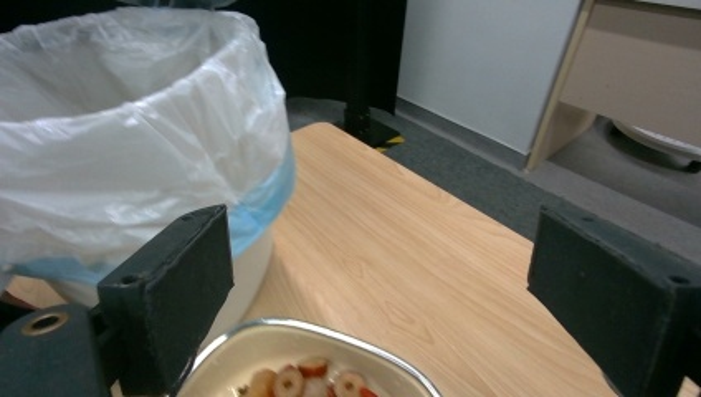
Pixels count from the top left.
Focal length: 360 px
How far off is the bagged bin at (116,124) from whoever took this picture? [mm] 172 millimetres.
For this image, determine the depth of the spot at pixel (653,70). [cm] 107.8 centimetres.
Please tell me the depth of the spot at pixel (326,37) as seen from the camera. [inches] 59.6 inches.
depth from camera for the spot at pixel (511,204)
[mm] 1380 millimetres.
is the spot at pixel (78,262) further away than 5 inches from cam Yes.
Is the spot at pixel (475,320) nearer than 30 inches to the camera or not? Yes.
